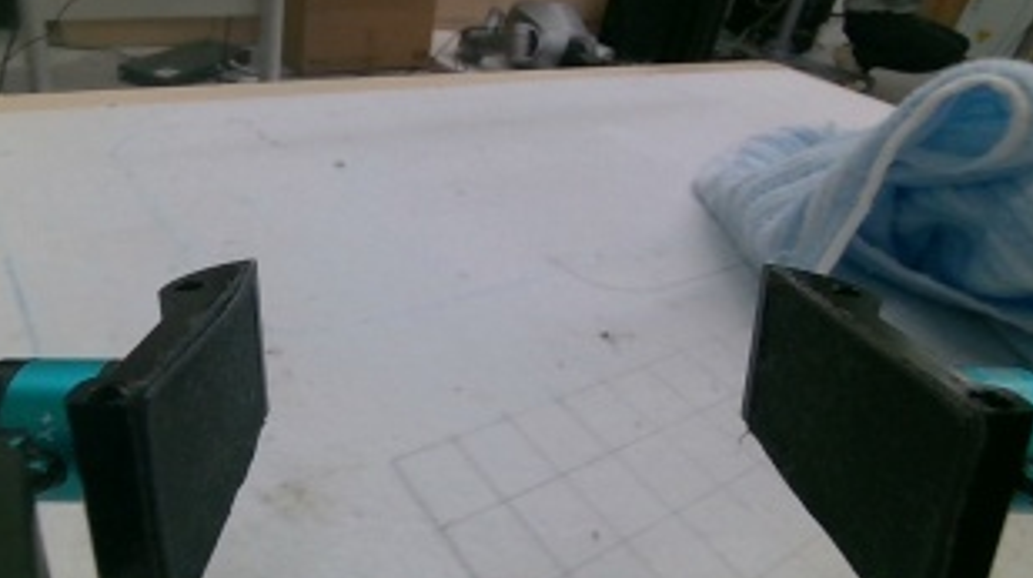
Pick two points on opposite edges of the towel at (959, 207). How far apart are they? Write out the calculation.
True span ≈ 9.3 cm
Opposite edges: (923, 293), (1020, 65)
Span in the image = √((1020 − 923)² + (293 − 65)²) = 248 px
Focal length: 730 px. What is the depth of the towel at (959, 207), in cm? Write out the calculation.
Distance from the camera = focal length × true span ÷ span in the image = 730 × 9.3 ÷ 248 = 27.4 cm
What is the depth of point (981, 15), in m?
3.25
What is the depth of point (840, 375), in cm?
8.3
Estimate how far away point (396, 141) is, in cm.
37.8
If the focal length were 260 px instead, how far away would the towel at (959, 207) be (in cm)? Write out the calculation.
Distance from the camera = focal length × true span ÷ span in the image = 260 × 9.3 ÷ 248 = 9.8 cm
